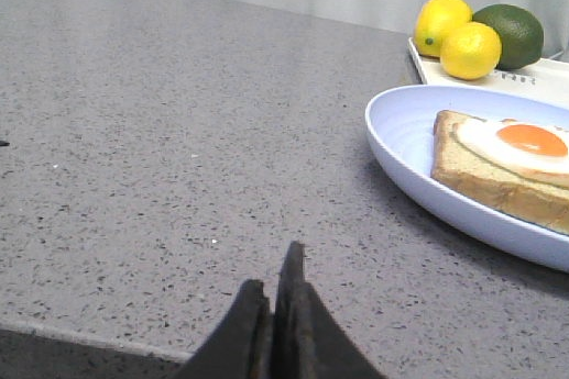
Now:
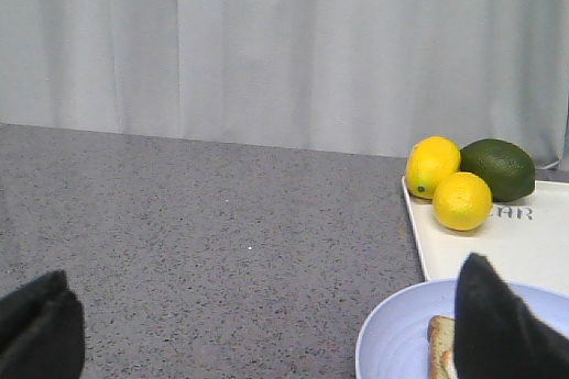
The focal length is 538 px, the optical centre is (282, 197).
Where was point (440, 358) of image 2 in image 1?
[449, 130]
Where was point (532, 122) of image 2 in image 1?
[541, 6]
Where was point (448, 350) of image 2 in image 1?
[458, 123]
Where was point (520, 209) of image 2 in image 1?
[523, 77]
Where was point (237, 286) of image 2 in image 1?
[238, 84]
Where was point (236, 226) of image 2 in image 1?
[236, 50]
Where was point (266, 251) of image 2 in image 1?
[268, 68]
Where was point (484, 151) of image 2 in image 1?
[496, 13]
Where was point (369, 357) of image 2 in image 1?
[377, 125]
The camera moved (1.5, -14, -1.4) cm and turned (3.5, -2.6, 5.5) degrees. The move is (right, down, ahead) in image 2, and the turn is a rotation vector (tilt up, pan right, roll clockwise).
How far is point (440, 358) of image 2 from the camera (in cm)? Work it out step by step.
In image 1: (449, 130)
Lens distortion: small
Without the rotation = (449, 130) rotated by (-3.5, 2.6, -5.5) degrees = (469, 145)
Disparity in y = 145 - 358 = -213 px
Pixels from centre = 145 - 197 = -52 px
Depth = (focal length * move down - pixels from centre * move ahead) / disparity = (538 * (-14) - (-52) * (-1.4)) / (-213) = (-7532 - 72.8) / (-213) = -7604.8 / (-213) = 35.7 cm
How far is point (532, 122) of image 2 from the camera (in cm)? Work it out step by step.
In image 1: (541, 6)
Lens distortion: small
Without the rotation = (541, 6) rotated by (-3.5, 2.6, -5.5) degrees = (548, 14)
Disparity in y = 14 - 122 = -108 px
Pixels from centre = 14 - 197 = -183 px
Depth = (focal length * move down - pixels from centre * move ahead) / disparity = (538 * (-14) - (-183) * (-1.4)) / (-108) = (-7532 - 256.2) / (-108) = -7788.2 / (-108) = 72.1 cm
